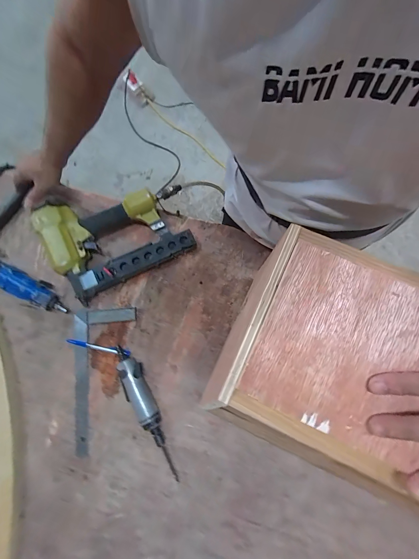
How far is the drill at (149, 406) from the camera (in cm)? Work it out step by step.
Endpoints: (125, 350), (177, 481)
Real size ≈ 28.4 cm
Apparent size = √((177 − 125)² + (481 − 350)²) = 141 px
Focal length ≈ 270 px
Depth = focal length × real size ÷ apparent size = 270 × 28.4 ÷ 141 = 54.4 cm
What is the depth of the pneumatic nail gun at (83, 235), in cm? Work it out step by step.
Endpoints: (47, 257), (158, 198)
Real size ≈ 28.1 cm
Apparent size = √((158 − 47)² + (257 − 198)²) = 126 px
Depth = focal length × real size ÷ apparent size = 270 × 28.1 ÷ 126 = 60.2 cm
